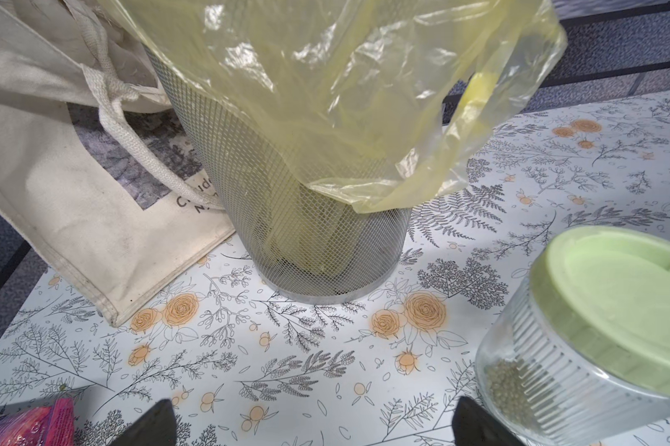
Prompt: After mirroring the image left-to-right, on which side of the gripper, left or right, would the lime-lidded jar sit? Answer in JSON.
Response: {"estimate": "left"}

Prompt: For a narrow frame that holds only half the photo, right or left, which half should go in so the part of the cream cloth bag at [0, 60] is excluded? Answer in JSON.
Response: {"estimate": "right"}

